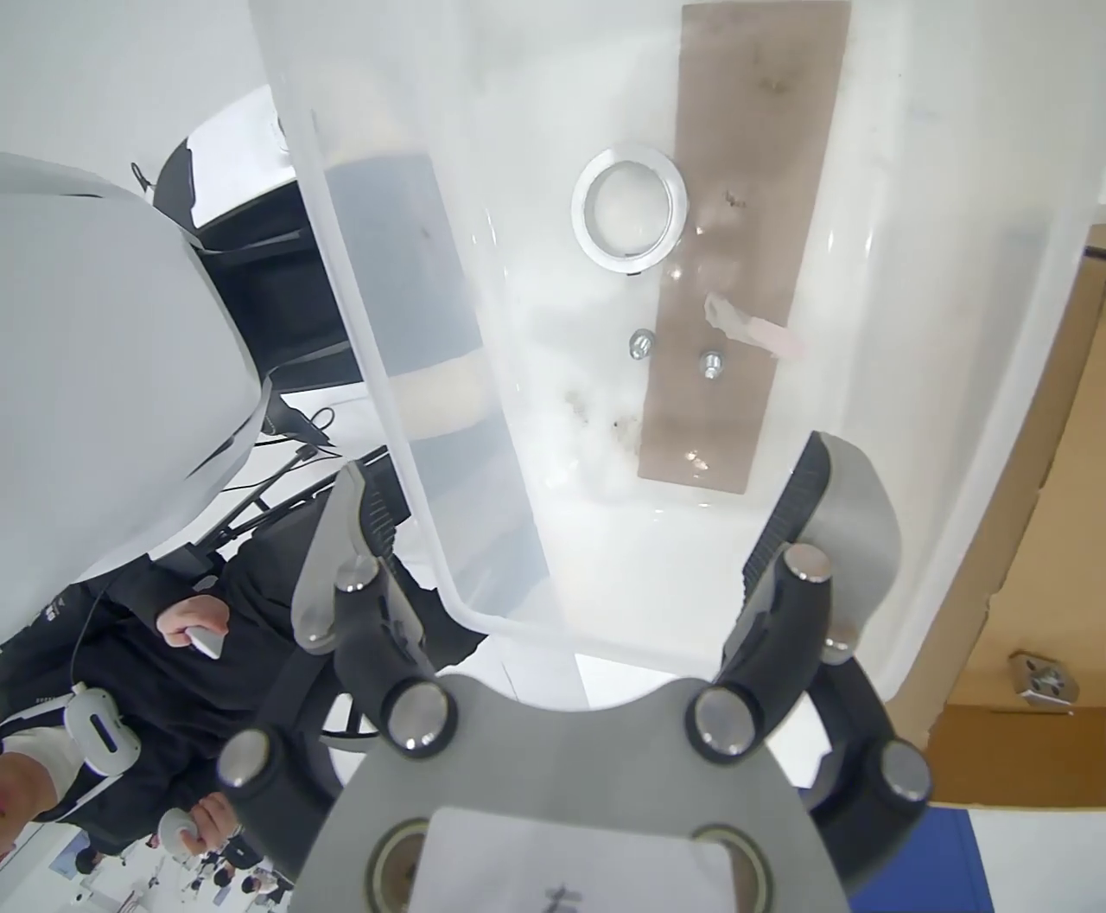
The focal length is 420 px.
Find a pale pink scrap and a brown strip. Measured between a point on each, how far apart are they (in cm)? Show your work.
Pale pink scrap: pixel (762, 328), depth ~ 19.2 cm
Brown strip: pixel (743, 258), depth ~ 18.1 cm
Offset across the image ~ 3.1 cm
Depth offset = 19.2 - 18.1 = 1.1 cm
Distance = sqrt(offset across the image**2 + depth offset**2) = sqrt(3.1**2 + 1.1**2) = 3.3 cm
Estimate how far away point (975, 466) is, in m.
0.18
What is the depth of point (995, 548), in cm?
16.5
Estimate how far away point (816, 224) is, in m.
0.17
